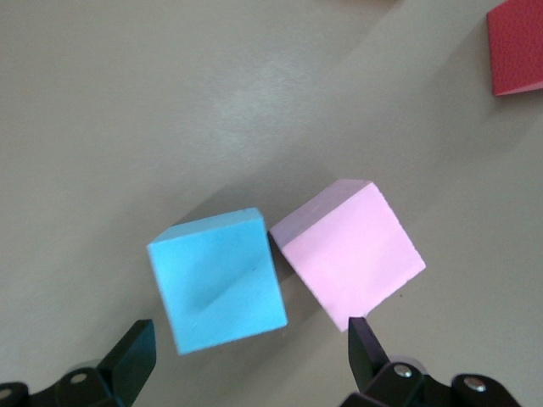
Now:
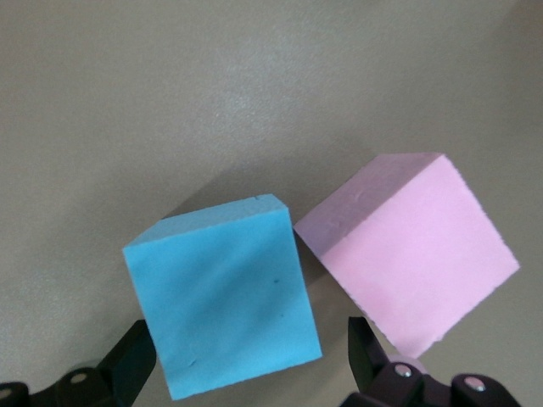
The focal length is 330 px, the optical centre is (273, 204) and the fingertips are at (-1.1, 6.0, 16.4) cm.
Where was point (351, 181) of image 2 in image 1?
[316, 198]
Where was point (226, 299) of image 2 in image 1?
[220, 280]
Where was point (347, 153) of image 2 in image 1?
[314, 177]
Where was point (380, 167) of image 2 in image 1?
[336, 188]
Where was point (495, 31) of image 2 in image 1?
[427, 85]
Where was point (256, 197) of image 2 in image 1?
[243, 210]
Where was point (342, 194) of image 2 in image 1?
[307, 207]
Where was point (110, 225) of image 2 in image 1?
[134, 230]
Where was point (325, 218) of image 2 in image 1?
[291, 223]
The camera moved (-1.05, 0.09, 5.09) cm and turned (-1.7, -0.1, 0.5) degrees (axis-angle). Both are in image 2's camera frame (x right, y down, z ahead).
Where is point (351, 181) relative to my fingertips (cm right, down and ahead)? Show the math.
Same point in image 1: (316, 198)
Lens distortion: small
Without the rotation = (316, 198) rotated by (1.7, 0.1, -0.5) degrees = (317, 188)
Parallax in x = 317 − 351 = -34 px
Pixels from centre = 317 − 273 = 44 px
Depth = (focal length × move right − pixels from centre × move ahead) / parallax = (330 × (-1.05) − 44 × 5.09) / (-34) = (-346.5 − 223.96) / (-34) = -570.46 / (-34) = 16.8 cm
Right of the camera = (x − centre x) × depth / focal length = (351 − 273) × 16.8 / 330 = 4.0 cm
Down from the camera = (y − centre y) × depth / focal length = (181 − 204) × 16.8 / 330 = -1.2 cm
From the fingertips = (right, down, depth) − fingertips = (4.0, -1.2, 16.8) − (-1.1, 6.0, 16.4) = (5.1, -7.2, 0.4) cm
Is that point where the fingertips would close? no
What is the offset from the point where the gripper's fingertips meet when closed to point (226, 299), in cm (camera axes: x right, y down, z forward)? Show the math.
Same point in image 1: (220, 280)
Lens distortion: small
Without the rotation = (220, 280) rotated by (1.7, 0.1, -0.5) degrees = (222, 270)
Parallax in y = 270 − 299 = -29 px
Pixels from centre = 270 − 204 = 66 px
Depth = (focal length × move down − pixels from centre × move ahead) / parallax = (330 × 0.09 − 66 × 5.09) / (-29) = (29.7 − 335.94) / (-29) = -306.24 / (-29) = 10.6 cm
Right of the camera = (x − centre x) × depth / focal length = (226 − 273) × 10.6 / 330 = -1.5 cm
Down from the camera = (y − centre y) × depth / focal length = (299 − 204) × 10.6 / 330 = 3.1 cm
From the fingertips = (right, down, depth) − fingertips = (-1.5, 3.1, 10.6) − (-1.1, 6.0, 16.4) = (-0.4, -2.9, -5.8) cm
Is that point where the fingertips would close? no
